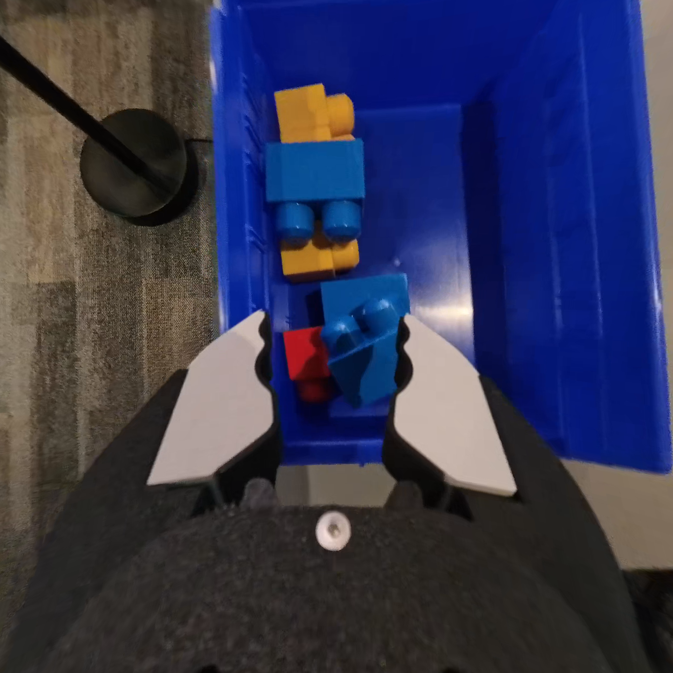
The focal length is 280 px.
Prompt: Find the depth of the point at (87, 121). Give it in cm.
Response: approx. 75.6 centimeters

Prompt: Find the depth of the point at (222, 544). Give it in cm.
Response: approx. 4.7 centimeters

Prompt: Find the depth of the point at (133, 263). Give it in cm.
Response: approx. 102.2 centimeters

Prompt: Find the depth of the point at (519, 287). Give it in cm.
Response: approx. 21.9 centimeters

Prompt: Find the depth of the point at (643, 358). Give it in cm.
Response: approx. 14.0 centimeters

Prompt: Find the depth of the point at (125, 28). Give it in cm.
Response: approx. 103.9 centimeters

